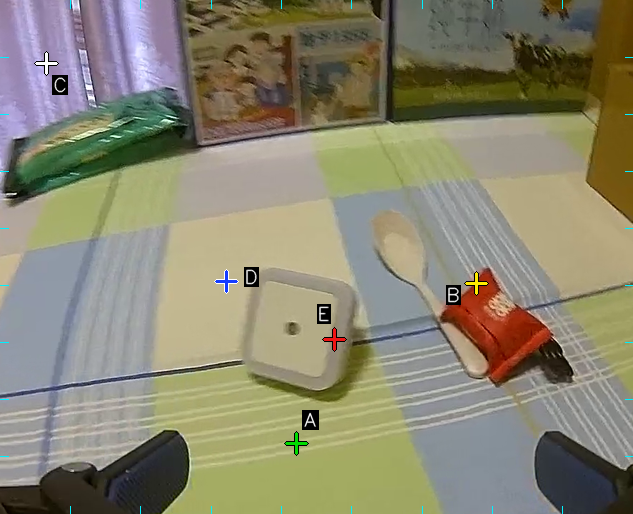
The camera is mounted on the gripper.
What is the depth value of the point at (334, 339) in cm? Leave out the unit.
30.0
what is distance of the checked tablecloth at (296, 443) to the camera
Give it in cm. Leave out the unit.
28.4
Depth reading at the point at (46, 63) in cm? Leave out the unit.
128.9
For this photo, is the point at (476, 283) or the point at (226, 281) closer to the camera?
point at (476, 283)
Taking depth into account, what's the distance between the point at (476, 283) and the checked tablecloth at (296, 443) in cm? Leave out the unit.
15.3
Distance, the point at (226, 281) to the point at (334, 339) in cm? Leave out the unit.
13.0
